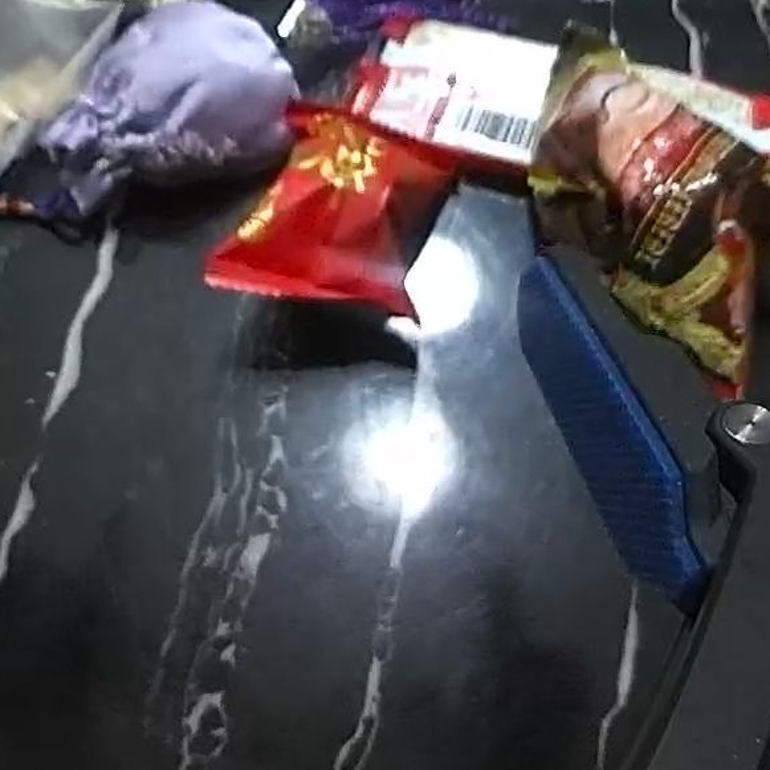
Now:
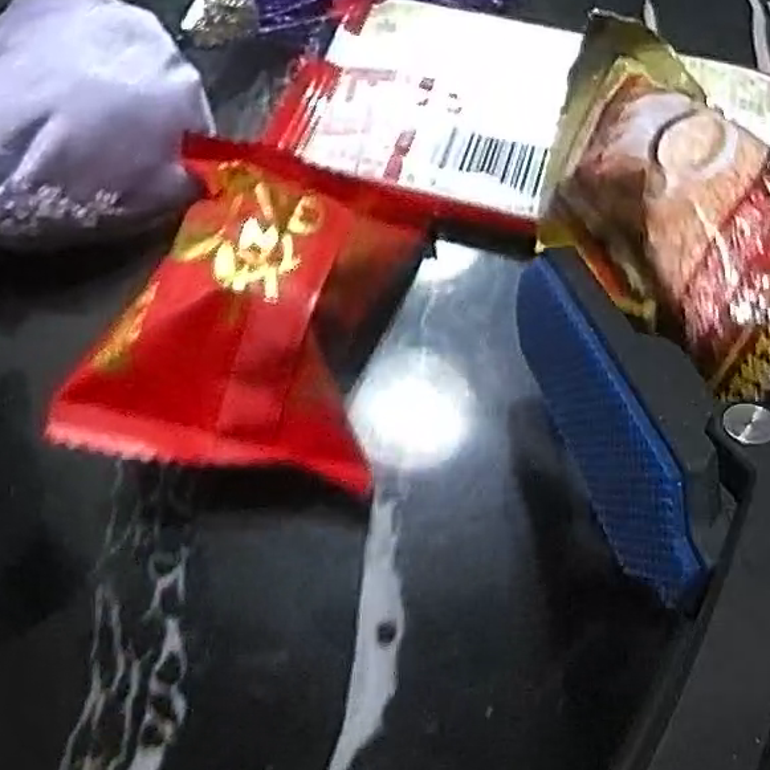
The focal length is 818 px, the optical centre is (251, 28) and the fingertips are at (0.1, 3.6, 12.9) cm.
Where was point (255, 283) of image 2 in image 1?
[348, 181]
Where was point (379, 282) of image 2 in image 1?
[425, 197]
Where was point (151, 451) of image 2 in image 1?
[276, 293]
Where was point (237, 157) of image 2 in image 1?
[327, 113]
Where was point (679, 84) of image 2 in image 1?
[624, 70]
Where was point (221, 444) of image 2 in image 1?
[322, 291]
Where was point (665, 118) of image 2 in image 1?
[612, 85]
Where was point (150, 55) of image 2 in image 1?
[259, 49]
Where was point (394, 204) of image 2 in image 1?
[431, 153]
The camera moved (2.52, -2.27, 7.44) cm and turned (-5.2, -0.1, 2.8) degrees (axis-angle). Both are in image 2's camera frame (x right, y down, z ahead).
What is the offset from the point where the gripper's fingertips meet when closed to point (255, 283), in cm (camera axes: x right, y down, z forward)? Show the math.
Same point in image 1: (348, 181)
Lens distortion: small
With the camera's turn undone = (348, 181) rotated by (5.2, 0.1, -2.8) degrees = (354, 100)
Disparity in y = 100 - 283 = -183 px
Pixels from centre = 100 - 28 = 72 px
Depth = (focal length × move down - pixels from centre × move ahead) / disparity = (818 × (-2.27) - 72 × 7.44) / (-183) = (-1856.86 - 535.68) / (-183) = -2392.54 / (-183) = 13.1 cm
Right of the camera = (x - centre x) × depth / focal length = (255 - 251) × 13.1 / 818 = 0.1 cm
Down from the camera = (y - centre y) × depth / focal length = (283 - 28) × 13.1 / 818 = 4.1 cm
Offset = (right, down, depth) - fingertips = (0.1, 4.1, 13.1) - (0.1, 3.6, 12.9) = (0.0, 0.5, 0.2) cm
Between the fingers? yes
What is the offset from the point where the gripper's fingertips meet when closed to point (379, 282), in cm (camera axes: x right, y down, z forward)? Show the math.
Same point in image 1: (425, 197)
Lens distortion: small
With the camera's turn undone = (425, 197) rotated by (5.2, 0.1, -2.8) degrees = (430, 112)
Disparity in y = 112 - 282 = -170 px
Pixels from centre = 112 - 28 = 84 px
Depth = (focal length × move down - pixels from centre × move ahead) / disparity = (818 × (-2.27) - 84 × 7.44) / (-170) = (-1856.86 - 624.96) / (-170) = -2481.82 / (-170) = 14.6 cm
Right of the camera ≈ 2.4 cm
Down from the camera ≈ 4.7 cm
Offset = (right, down, depth) - fingertips = (2.4, 4.7, 14.6) - (0.1, 3.6, 12.9) = (2.3, 1.1, 1.7) cm
Between the fingers? maybe
